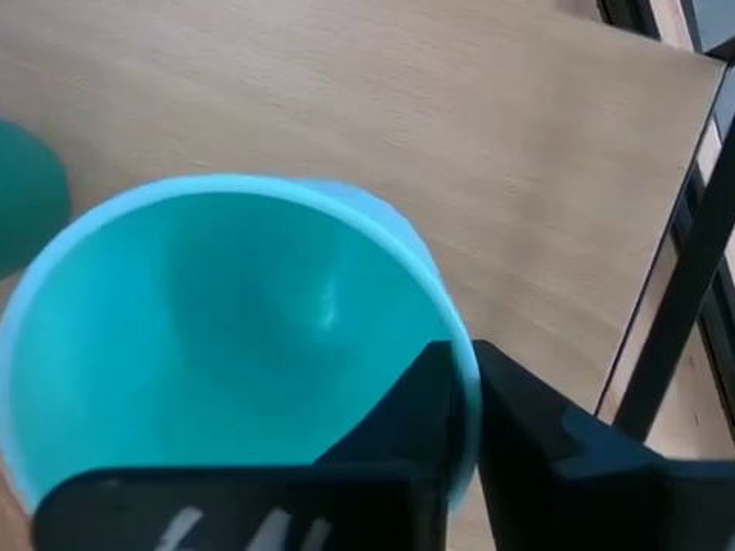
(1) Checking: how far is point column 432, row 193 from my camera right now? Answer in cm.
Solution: 18.4 cm
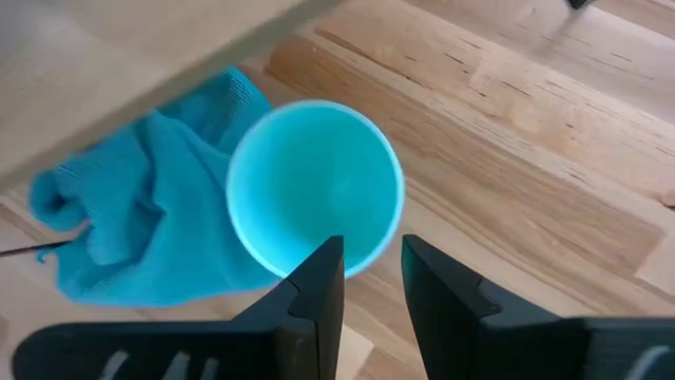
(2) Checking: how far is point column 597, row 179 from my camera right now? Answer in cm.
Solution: 22.6 cm
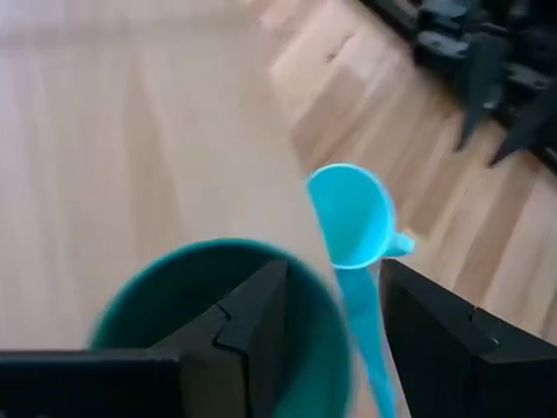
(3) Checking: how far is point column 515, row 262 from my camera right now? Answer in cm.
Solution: 43.7 cm
